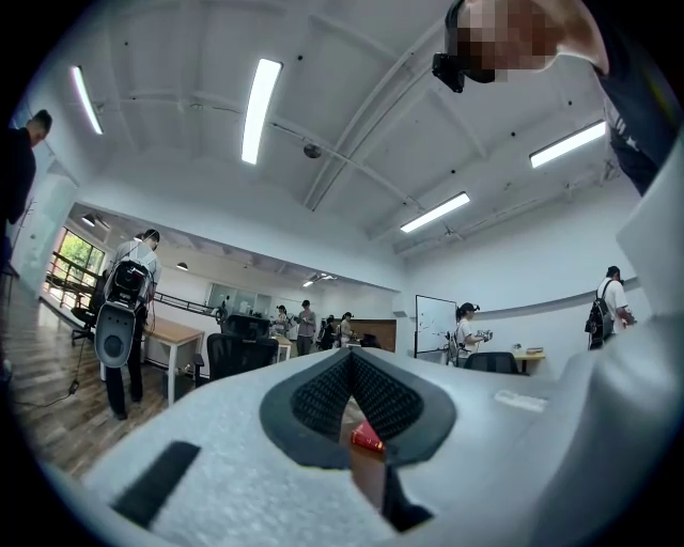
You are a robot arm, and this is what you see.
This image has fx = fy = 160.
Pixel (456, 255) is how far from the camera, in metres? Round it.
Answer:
3.08 metres.
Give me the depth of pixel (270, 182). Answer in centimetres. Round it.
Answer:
Maybe 274 centimetres.
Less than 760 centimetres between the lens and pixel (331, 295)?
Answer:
yes
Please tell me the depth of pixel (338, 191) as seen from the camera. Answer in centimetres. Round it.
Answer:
It's roughly 268 centimetres from the lens.
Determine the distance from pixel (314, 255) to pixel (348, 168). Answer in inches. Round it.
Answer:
roughly 65 inches
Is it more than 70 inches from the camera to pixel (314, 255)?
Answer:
yes
